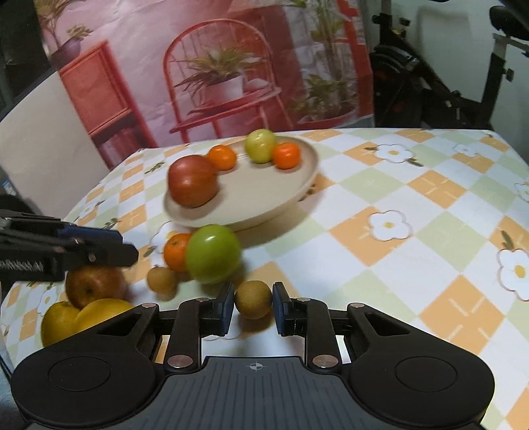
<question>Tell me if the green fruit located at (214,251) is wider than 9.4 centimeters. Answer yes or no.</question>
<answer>No.</answer>
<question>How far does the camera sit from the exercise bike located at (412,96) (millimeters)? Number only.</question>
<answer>851</answer>
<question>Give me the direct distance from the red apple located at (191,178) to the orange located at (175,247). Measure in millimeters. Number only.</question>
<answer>92</answer>
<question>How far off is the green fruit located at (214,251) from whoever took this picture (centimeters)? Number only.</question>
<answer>18.5</answer>
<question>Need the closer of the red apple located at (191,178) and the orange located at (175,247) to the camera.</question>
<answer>orange</answer>
